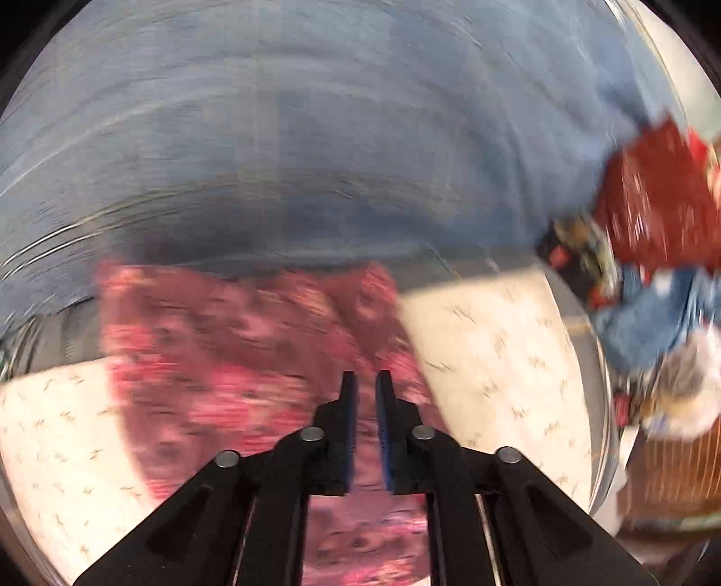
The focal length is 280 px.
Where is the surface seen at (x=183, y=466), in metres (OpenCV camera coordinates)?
(-0.103, 0.092, 0.116)

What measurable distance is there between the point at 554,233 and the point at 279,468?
0.431 metres

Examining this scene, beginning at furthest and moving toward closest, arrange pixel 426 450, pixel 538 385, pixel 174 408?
pixel 538 385 > pixel 174 408 > pixel 426 450

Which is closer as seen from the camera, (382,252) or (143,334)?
(143,334)

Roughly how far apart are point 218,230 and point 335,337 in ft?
0.417

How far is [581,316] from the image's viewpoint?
1.031 feet

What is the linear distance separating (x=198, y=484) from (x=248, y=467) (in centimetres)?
1.8

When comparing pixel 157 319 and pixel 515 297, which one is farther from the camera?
pixel 515 297

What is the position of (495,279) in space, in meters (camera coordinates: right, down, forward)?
(0.146, -0.030, 0.284)

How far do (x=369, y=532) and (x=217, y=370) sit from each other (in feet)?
0.480

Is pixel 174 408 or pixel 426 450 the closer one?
pixel 426 450

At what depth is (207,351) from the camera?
0.164 m

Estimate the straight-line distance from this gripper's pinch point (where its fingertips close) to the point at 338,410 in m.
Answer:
0.033

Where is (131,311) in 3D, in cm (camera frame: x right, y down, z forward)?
(-16.5, 0.3, 14.8)

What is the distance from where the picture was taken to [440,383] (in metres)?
0.234

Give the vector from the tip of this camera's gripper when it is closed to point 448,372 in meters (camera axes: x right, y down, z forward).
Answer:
(0.078, 0.024, 0.109)

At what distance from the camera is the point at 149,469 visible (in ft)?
0.344

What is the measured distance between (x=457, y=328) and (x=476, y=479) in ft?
0.652

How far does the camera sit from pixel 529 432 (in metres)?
0.228

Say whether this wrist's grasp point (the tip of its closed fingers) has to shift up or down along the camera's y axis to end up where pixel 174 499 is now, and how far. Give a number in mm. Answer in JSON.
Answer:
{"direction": "down", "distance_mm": 20}

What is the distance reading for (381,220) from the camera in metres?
0.241

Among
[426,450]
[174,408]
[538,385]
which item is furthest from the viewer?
[538,385]

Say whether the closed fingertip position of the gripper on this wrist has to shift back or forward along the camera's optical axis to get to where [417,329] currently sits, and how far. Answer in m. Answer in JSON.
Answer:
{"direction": "forward", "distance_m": 0.118}

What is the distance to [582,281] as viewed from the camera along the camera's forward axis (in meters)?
0.321

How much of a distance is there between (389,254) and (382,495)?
0.213 metres

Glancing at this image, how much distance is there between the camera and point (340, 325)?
21.5cm

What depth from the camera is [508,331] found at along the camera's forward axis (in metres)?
0.262
